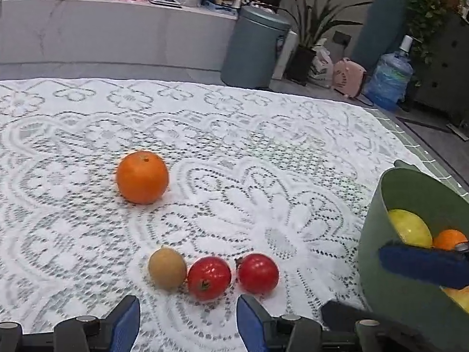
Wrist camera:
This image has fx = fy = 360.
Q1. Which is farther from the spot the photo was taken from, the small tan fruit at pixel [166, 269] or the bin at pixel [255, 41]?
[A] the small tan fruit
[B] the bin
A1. B

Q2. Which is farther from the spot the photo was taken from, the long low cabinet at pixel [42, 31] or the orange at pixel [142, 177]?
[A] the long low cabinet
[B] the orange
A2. A

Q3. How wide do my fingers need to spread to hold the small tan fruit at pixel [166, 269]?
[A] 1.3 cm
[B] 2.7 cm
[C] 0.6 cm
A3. B

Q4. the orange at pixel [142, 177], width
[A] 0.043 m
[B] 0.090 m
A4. A

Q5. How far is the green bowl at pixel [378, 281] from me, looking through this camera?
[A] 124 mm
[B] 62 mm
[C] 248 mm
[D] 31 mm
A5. C

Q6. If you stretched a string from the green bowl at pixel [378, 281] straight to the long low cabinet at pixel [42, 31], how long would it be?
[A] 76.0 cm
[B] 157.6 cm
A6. B

